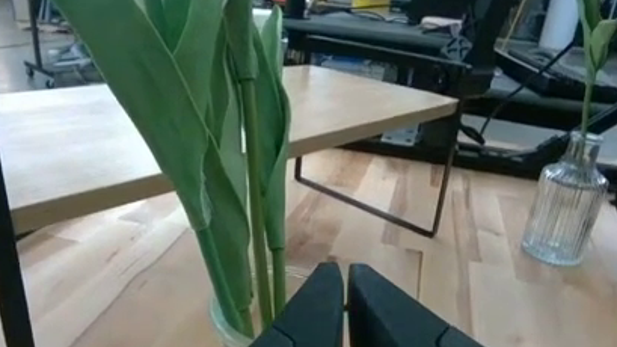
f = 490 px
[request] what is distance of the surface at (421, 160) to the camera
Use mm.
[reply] 780 mm
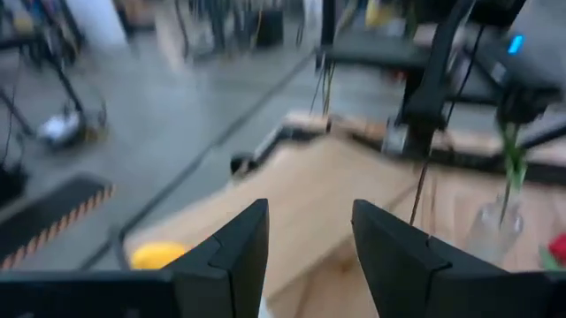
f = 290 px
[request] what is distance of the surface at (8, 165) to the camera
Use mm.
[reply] 2586 mm
